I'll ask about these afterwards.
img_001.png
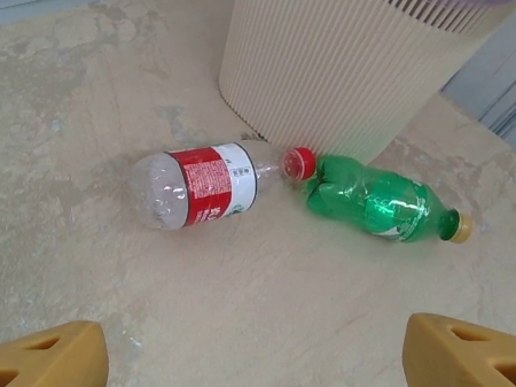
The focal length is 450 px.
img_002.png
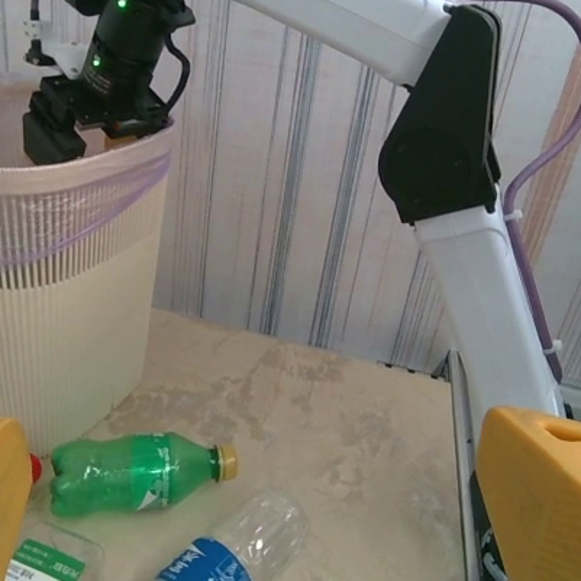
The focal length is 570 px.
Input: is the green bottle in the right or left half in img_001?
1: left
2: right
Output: 2
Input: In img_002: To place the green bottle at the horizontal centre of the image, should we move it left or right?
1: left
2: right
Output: 2
